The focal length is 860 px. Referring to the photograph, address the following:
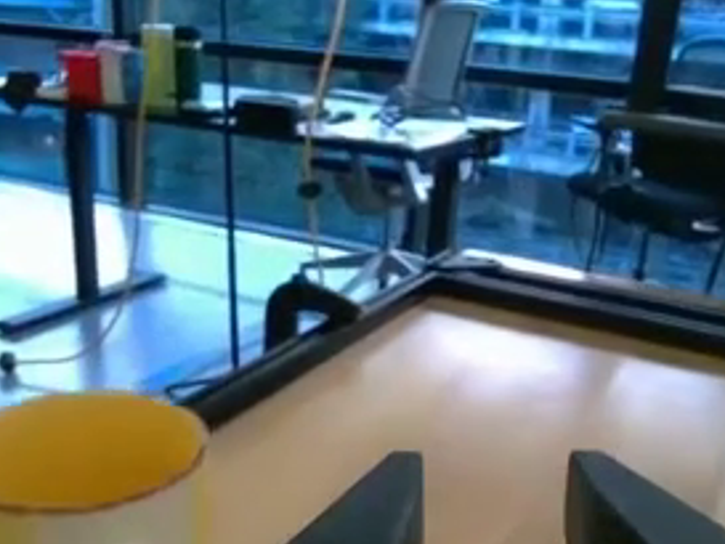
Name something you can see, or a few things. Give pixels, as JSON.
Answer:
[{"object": "orange cup", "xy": [78, 505]}]

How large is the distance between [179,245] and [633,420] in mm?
3201

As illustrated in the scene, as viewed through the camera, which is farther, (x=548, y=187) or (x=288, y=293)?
(x=548, y=187)

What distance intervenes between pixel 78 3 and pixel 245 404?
3.75 m

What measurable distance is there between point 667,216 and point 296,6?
1.71 m

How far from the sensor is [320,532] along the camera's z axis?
0.08 metres

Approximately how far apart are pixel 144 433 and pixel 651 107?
101.5 centimetres

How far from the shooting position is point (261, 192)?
11.408ft

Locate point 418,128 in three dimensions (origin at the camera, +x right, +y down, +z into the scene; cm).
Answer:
(15.4, -39.0, 240.0)

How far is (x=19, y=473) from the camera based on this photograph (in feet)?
0.99

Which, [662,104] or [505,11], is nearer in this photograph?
[662,104]

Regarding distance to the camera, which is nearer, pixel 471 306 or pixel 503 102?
pixel 471 306

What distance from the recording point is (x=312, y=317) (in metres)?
0.72

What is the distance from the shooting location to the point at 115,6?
149.64 inches

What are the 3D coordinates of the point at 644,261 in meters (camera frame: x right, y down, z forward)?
(0.896, -0.032, 2.720)

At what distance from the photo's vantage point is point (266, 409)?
1.817ft

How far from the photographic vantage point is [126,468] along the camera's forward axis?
12.53 inches

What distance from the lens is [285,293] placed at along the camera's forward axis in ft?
2.35
